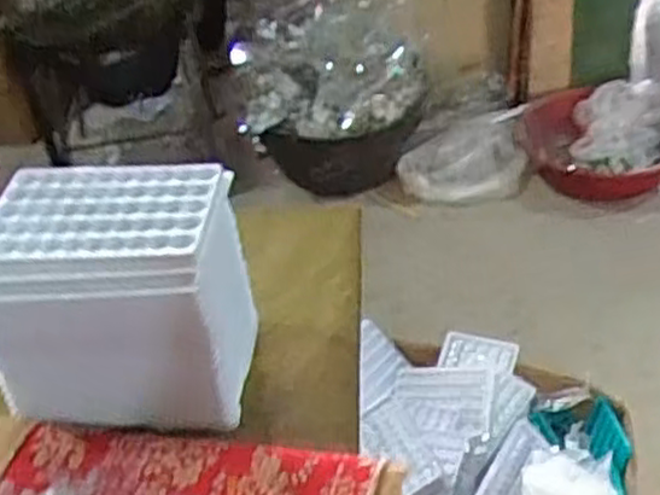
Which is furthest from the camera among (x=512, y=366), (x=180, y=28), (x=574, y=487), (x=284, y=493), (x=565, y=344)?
(x=180, y=28)

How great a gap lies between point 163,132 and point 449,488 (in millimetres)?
1368

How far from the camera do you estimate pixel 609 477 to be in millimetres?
896

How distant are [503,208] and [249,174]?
89.1cm

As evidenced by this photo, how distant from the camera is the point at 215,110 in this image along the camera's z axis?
215.2 cm

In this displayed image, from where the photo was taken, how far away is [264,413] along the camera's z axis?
49.2 cm

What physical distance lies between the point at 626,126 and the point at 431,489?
3.648 feet

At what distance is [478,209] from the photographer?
179.9 cm

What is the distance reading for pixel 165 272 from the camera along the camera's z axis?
422mm

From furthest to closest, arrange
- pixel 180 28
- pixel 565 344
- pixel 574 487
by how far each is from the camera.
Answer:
pixel 180 28 > pixel 565 344 > pixel 574 487

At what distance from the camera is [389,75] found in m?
1.715

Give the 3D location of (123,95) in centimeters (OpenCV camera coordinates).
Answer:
(-45.9, -33.7, 193.7)

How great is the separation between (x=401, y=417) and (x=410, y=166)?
0.931 meters

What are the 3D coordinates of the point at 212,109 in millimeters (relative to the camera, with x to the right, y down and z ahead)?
(-286, -338, 2127)

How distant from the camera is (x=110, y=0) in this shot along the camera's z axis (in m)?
1.628

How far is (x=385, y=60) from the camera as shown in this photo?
69.17 inches

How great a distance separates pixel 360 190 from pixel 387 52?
1.112 feet

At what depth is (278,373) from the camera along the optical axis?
521mm

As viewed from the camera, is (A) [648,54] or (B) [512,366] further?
(A) [648,54]

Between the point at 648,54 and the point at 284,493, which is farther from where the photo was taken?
the point at 648,54

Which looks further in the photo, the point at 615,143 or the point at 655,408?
the point at 615,143

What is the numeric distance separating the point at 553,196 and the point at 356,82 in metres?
0.463

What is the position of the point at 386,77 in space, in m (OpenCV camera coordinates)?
(0.112, -0.334, 1.713)
